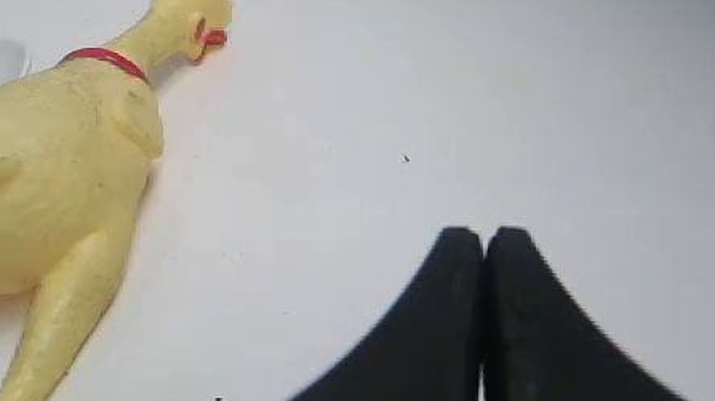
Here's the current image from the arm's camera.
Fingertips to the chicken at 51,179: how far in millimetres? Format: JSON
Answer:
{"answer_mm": 259}
